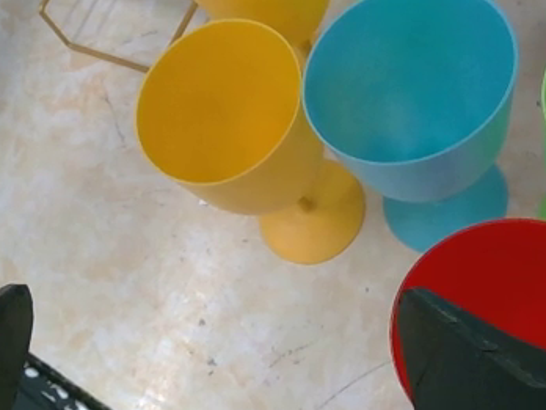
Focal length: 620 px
[INFO] nearest to cam (the point at (316, 112)|the point at (201, 285)): The point at (316, 112)
[INFO] camera range to the point at (176, 5): 52.7 centimeters
[INFO] proximity winner the point at (501, 62) vs the point at (276, 253): The point at (501, 62)
[INFO] the point at (140, 234) distance from viewpoint: 46.6 centimeters
